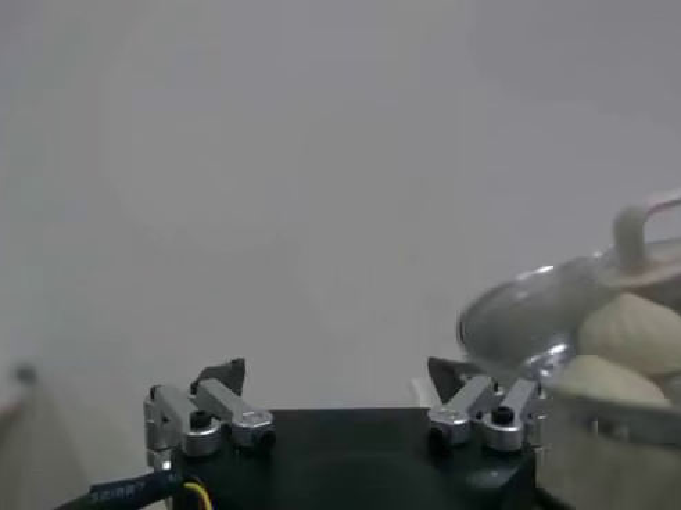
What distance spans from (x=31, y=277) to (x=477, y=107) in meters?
0.606

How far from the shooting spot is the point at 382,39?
1.828 ft

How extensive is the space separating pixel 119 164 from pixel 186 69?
0.144 m

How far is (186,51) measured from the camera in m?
0.549

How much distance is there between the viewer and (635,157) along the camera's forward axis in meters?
0.579

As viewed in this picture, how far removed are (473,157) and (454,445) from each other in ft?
1.562

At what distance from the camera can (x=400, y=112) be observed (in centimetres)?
56.5

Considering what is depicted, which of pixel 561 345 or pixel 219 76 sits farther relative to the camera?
pixel 219 76

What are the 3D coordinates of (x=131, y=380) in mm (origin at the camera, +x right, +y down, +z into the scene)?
(-277, 165, 582)

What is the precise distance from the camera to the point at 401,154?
1.869 ft

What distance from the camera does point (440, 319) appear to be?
59.2cm

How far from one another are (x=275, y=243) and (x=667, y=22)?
536 mm

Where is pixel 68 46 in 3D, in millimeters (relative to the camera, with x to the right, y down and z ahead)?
(-336, -257, 540)

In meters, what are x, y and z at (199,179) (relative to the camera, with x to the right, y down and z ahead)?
(-0.178, -0.095, 0.563)

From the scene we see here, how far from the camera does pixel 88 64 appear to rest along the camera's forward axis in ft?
1.784

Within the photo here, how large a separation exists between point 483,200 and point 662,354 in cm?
28.6

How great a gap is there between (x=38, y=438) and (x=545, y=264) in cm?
70.7

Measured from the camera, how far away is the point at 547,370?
361 millimetres

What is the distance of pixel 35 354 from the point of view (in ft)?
1.883

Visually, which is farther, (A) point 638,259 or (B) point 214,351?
(B) point 214,351

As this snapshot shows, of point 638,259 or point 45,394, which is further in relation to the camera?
point 45,394
